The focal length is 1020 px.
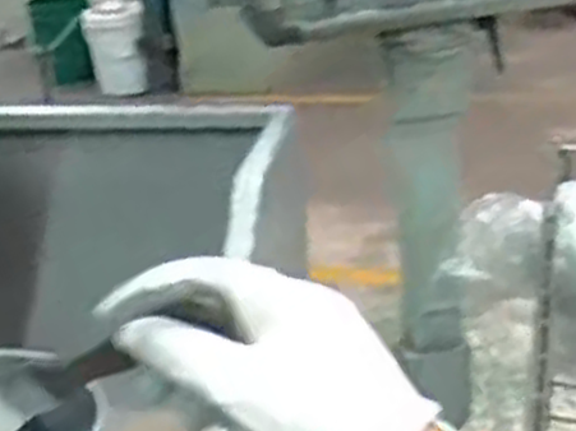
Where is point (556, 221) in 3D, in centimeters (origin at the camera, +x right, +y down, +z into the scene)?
(24.0, 0.6, 91.7)

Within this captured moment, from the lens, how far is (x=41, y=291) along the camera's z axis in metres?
0.917

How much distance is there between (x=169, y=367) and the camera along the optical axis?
384mm

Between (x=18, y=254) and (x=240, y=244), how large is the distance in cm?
33.4

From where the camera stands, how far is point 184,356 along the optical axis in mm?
381

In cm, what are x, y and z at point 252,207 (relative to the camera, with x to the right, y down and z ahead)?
(-2.3, -0.5, 66.7)

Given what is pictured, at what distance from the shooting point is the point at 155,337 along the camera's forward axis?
391 mm

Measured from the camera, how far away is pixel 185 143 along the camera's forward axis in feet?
2.763

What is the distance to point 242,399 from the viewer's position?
36.8 centimetres

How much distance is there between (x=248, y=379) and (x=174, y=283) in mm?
50

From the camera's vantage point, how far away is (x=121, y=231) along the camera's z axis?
88.6cm

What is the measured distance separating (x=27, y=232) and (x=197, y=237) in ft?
0.528

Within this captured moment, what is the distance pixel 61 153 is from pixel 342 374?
55.4 cm

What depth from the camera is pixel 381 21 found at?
823 mm

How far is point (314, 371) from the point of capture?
377 mm

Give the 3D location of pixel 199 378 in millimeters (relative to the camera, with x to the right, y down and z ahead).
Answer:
(-33, 61, 376)

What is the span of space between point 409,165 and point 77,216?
304mm

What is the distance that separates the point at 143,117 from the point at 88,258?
140 millimetres
